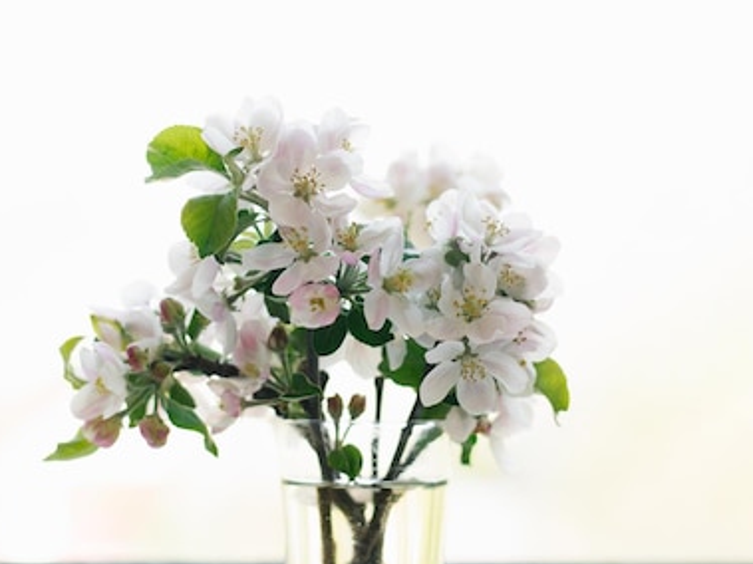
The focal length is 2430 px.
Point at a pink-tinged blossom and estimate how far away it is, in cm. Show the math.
Position in the image: (304, 173)
Edges: (269, 157), (352, 199)
Span in pixels = sqrt((352 - 269)^2 + (199 - 157)^2) = 93 px
Physical span: about 3.8 cm
Depth = focal length * physical span / span in pixels = 2430 * 3.8 / 93 = 99.3 cm
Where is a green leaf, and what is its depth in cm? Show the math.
Position in the image: (181, 153)
Edges: (148, 153), (219, 155)
Span in pixels = sqrt((219 - 148)^2 + (155 - 153)^2) = 71 px
Physical span: about 3.0 cm
Depth = focal length * physical span / span in pixels = 2430 * 3.0 / 71 = 102.7 cm
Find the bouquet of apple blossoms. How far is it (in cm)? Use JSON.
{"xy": [312, 314], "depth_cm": 98.5}
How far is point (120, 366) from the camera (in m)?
1.013
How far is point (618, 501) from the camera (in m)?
1.267
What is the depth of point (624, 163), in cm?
127.9
